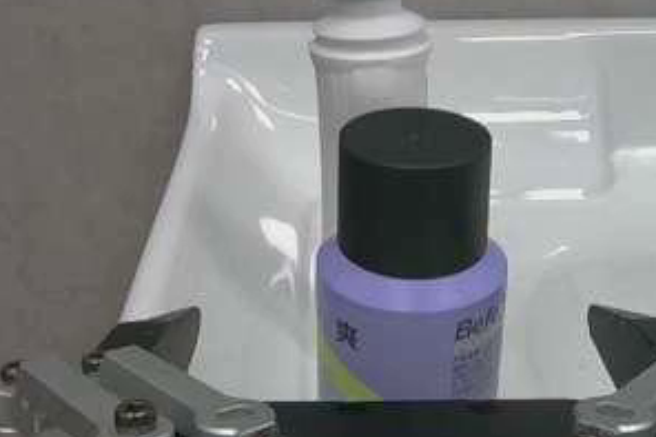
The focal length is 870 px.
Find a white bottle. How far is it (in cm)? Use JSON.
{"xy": [371, 47], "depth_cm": 26.3}
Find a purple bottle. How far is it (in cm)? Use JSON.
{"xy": [408, 269], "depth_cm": 18.6}
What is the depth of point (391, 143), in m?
0.192
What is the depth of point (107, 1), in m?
0.467
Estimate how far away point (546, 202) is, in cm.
43.4
